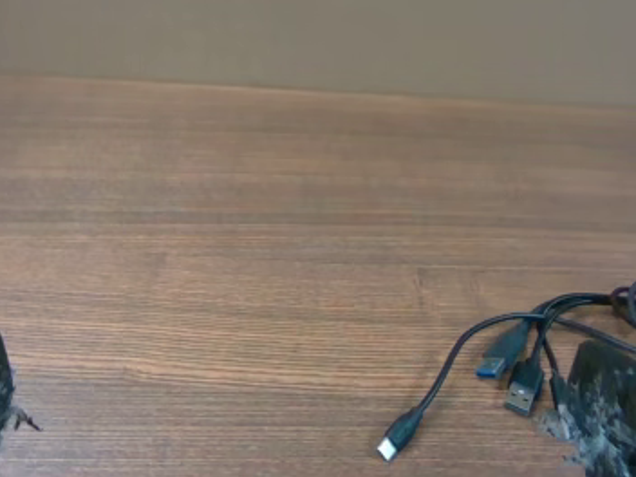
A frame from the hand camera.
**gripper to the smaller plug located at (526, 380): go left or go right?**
The answer is right.

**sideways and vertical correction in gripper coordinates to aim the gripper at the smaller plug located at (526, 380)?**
It's 4.7 inches right and 6.4 inches down.

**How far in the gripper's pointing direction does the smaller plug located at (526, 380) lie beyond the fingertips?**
5.9 inches in the pointing direction.

